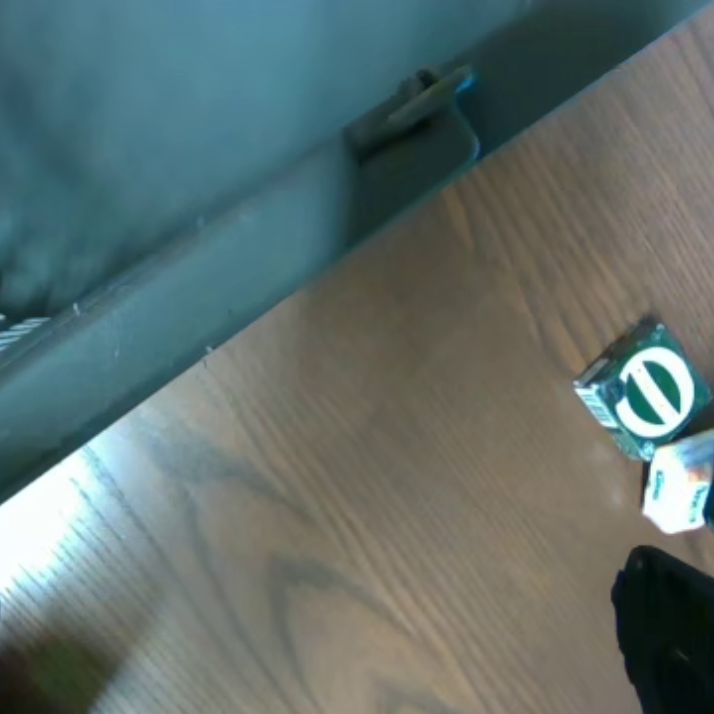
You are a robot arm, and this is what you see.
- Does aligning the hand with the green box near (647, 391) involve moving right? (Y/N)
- Y
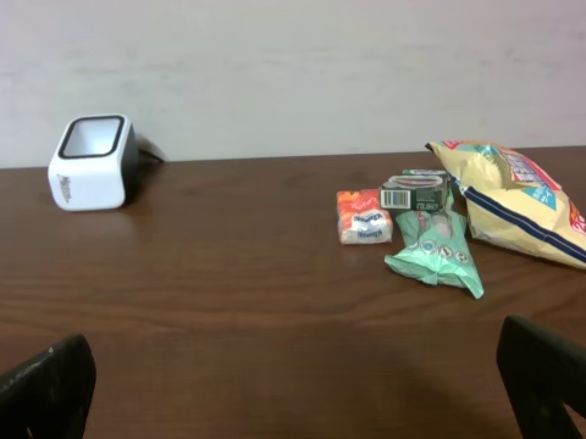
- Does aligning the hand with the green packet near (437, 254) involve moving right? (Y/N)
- Y
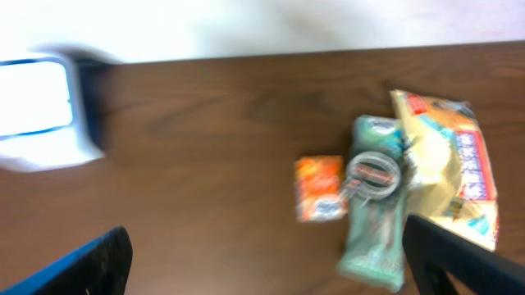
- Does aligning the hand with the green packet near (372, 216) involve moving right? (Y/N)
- Y
